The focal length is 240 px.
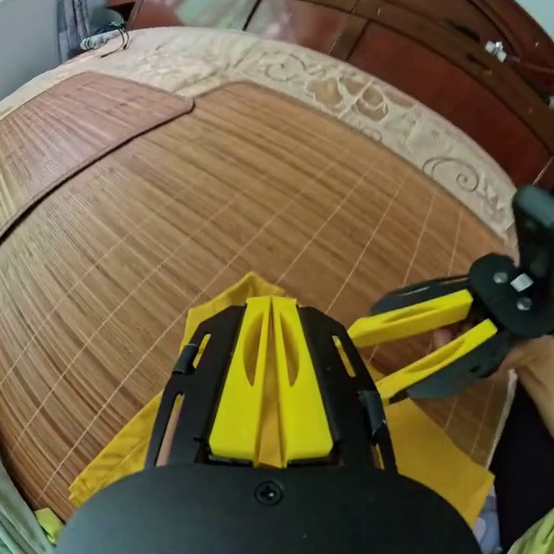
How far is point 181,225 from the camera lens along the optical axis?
0.281 metres

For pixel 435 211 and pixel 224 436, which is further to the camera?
pixel 435 211

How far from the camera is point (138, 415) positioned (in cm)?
15.9

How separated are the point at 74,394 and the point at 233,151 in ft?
1.299

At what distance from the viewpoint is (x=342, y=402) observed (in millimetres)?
69

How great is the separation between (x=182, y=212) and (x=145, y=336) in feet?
0.527

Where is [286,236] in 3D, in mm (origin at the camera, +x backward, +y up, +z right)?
(-303, 51, 12)

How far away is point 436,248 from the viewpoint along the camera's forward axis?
358 millimetres

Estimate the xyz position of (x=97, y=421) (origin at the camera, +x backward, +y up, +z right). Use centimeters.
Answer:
(-16.5, -13.2, -17.2)

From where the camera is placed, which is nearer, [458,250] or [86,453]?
[86,453]

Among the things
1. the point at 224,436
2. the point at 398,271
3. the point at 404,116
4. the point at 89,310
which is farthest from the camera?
the point at 404,116

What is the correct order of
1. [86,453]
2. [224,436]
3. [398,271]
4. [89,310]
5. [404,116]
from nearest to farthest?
1. [224,436]
2. [86,453]
3. [89,310]
4. [398,271]
5. [404,116]

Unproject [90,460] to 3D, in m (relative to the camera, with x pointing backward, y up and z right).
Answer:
(-0.143, -0.168, -0.178)

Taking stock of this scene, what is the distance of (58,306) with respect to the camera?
0.672ft

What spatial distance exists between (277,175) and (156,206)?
7.12 inches

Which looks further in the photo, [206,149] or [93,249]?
[206,149]

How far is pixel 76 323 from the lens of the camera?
0.202m

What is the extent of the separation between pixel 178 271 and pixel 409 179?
0.466m

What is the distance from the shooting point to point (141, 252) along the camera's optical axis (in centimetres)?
25.5

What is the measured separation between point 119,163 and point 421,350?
0.509 metres

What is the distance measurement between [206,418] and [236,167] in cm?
35.8

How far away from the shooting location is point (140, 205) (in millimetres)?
286

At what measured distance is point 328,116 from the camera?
495mm
